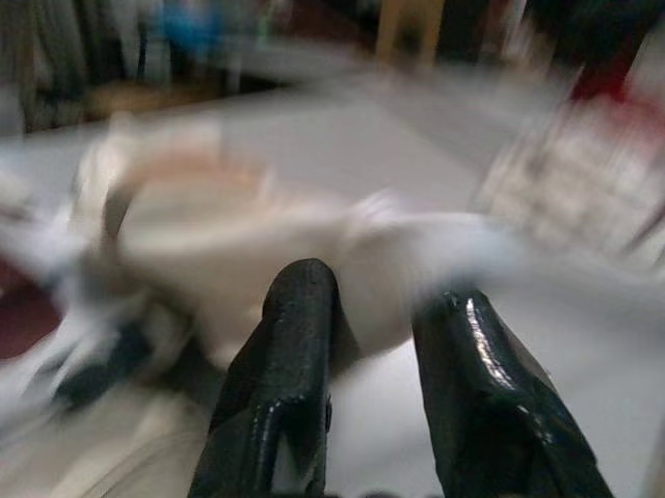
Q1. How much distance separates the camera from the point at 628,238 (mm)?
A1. approx. 417 millimeters

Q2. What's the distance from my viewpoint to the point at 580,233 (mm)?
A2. approx. 421 millimeters

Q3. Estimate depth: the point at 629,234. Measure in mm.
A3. approx. 422 millimeters

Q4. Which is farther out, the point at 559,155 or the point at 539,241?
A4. the point at 559,155

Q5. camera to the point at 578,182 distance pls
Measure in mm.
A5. approx. 507 millimeters

